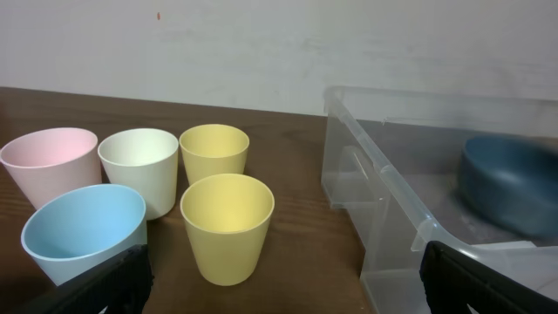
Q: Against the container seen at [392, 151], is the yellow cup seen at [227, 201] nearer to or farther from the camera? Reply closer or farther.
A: Closer
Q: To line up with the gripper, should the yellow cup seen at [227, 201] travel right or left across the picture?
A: Right
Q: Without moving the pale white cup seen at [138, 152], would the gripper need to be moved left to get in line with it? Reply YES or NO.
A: YES
